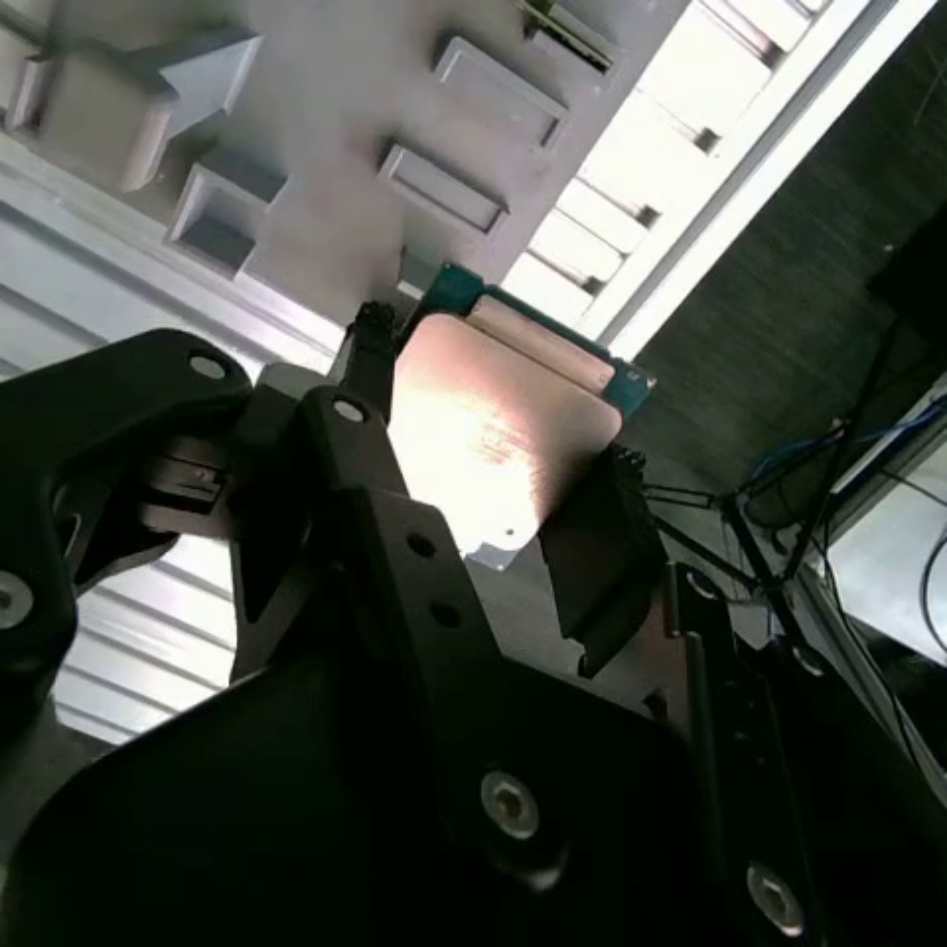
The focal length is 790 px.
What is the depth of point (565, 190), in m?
0.346
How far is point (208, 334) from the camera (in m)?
0.396
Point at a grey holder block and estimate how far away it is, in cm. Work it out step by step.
Pixel: (533, 117)
Endpoints: (440, 55), (557, 134)
Size in pixels = sqrt((557 - 440)^2 + (134 - 55)^2) = 141 px
Physical size ≈ 5.7 cm
Depth = focal length * physical size / size in pixels = 790 * 5.7 / 141 = 31.9 cm
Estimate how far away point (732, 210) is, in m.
0.356
